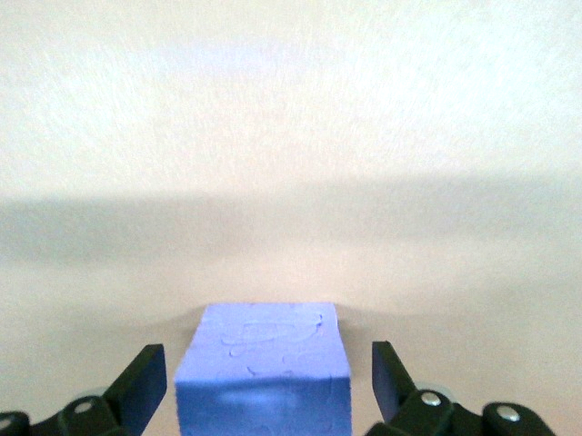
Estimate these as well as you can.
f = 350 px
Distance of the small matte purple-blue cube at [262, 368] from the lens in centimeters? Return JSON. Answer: {"value_cm": 12.3}
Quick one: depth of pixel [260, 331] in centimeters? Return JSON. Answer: {"value_cm": 14.7}
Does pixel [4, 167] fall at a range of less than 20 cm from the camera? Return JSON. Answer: {"value": true}
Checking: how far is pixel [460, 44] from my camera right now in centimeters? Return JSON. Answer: {"value_cm": 15.3}
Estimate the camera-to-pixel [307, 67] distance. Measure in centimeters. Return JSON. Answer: {"value_cm": 15.2}
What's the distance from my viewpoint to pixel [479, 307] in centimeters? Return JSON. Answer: {"value_cm": 17.8}
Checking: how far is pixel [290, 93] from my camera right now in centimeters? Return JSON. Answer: {"value_cm": 15.3}
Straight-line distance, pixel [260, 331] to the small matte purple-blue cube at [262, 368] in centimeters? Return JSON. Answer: {"value_cm": 2.6}
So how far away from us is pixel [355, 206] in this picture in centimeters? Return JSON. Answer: {"value_cm": 16.5}
